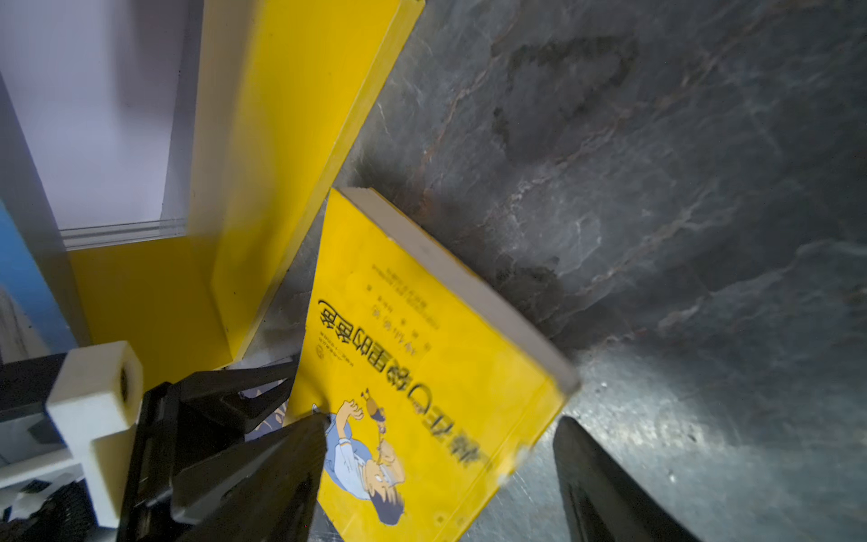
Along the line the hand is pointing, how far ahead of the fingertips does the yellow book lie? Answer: Around 1.4 inches.
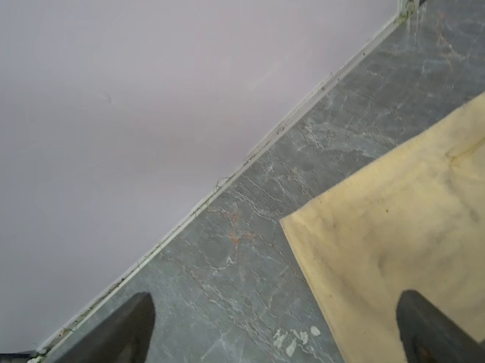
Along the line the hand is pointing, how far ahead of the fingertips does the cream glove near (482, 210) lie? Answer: Around 3.5 inches.
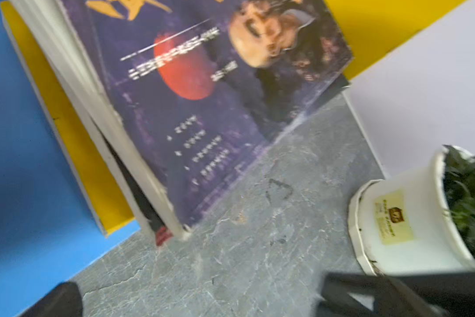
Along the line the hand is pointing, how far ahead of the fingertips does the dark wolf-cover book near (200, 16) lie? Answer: Around 4.6 inches.
